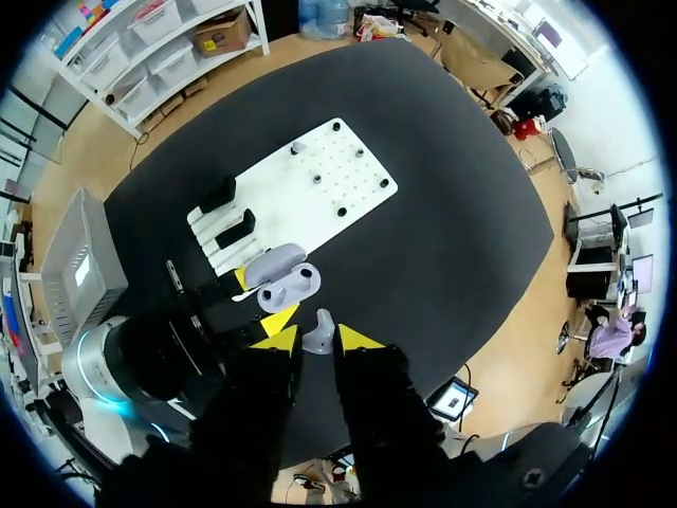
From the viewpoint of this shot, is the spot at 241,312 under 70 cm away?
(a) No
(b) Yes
(b) Yes
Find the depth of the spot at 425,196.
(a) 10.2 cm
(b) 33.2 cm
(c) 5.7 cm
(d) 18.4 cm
(b) 33.2 cm
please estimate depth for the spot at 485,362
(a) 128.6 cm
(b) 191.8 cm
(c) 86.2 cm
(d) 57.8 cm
(c) 86.2 cm
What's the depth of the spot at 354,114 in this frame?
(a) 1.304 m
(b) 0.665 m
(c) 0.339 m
(c) 0.339 m
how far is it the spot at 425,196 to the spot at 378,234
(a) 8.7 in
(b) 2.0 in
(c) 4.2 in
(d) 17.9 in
(c) 4.2 in
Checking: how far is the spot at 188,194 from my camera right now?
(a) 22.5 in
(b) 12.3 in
(b) 12.3 in
